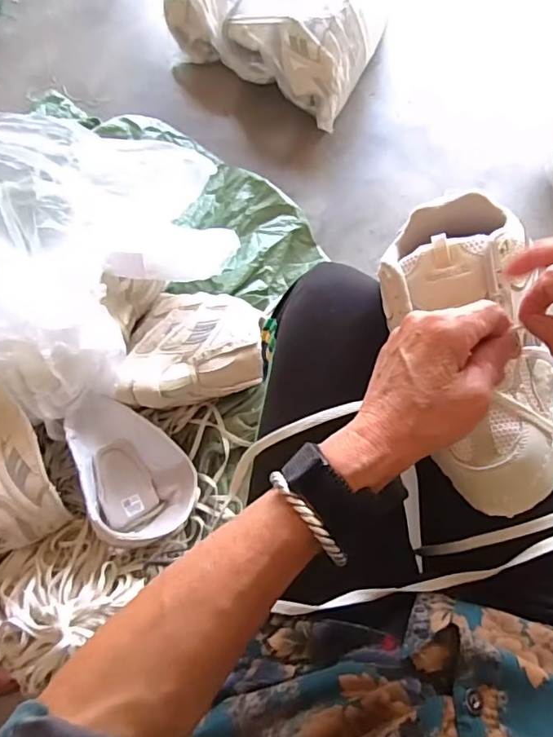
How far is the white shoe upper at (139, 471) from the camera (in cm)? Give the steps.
Edges: (95, 394), (138, 547)
Physical size ≈ 23.9 cm
Apparent size = sqrt((138 - 95)^2 + (547 - 394)^2) = 159 px
Focal length ≈ 520 px
Distance = focal length * physical size / apparent size = 520 * 23.9 / 159 = 78.2 cm
